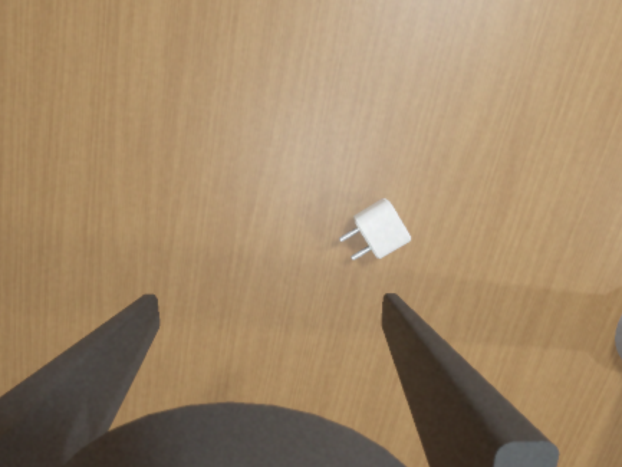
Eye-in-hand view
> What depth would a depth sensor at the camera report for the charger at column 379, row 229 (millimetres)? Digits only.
319
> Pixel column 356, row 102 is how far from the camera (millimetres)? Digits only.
319
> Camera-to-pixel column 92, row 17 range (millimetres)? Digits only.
299
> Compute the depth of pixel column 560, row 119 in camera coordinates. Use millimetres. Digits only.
326
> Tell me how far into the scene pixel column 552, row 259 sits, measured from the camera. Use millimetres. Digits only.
355
